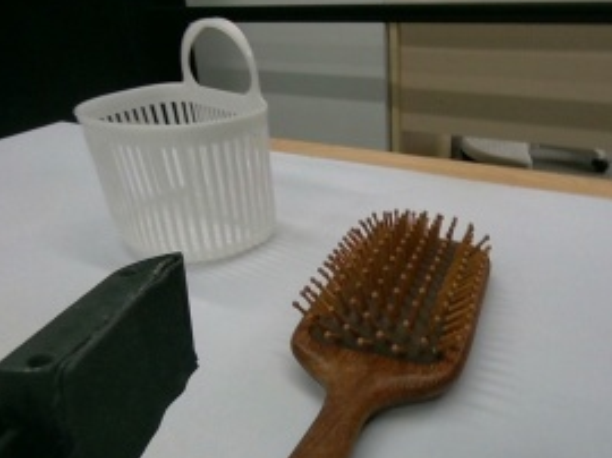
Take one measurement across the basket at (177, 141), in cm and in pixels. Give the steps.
Actual span ≈ 11.3 cm
Opposite edges: (100, 178), (265, 120)
Span in pixels = √((265 - 100)² + (178 - 120)²) = 175 px
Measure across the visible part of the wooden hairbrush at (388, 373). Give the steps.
Actual span ≈ 7.1 cm
Opposite edges: (293, 350), (444, 388)
Span in pixels = √((444 - 293)² + (388 - 350)²) = 156 px
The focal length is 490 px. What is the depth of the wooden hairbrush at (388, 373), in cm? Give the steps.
Depth = focal length × actual span / span in pixels = 490 × 7.1 / 156 = 22.3 cm
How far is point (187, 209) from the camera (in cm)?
30.6
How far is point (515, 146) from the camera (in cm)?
200.2
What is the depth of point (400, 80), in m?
1.524
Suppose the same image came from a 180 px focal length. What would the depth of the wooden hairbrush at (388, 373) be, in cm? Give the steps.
Depth = focal length × actual span / span in pixels = 180 × 7.1 / 156 = 8.2 cm
